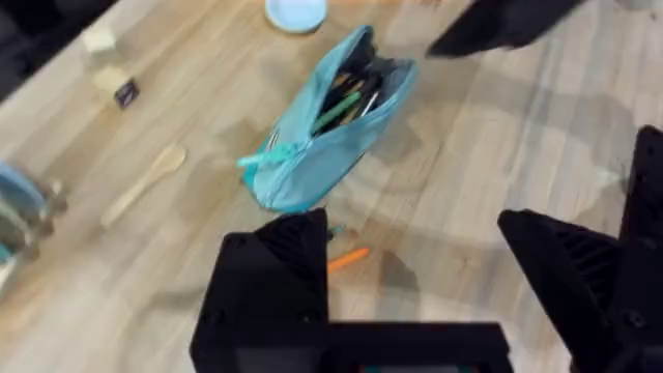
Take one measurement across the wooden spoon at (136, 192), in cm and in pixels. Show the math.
Physical size: about 11.1 cm
Edges: (104, 226), (182, 147)
Size in the image = sqrt((182 - 104)^2 + (226 - 147)^2) = 111 px
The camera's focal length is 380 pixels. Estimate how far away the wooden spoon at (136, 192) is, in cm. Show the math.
Distance from the camera = focal length * physical size / size in the image = 380 * 11.1 / 111 = 38.0 cm
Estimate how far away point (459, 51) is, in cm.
24.6
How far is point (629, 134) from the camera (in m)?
0.536
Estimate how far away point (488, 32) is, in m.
0.227
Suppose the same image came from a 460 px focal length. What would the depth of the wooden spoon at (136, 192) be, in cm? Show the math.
Distance from the camera = focal length * physical size / size in the image = 460 * 11.1 / 111 = 46.0 cm
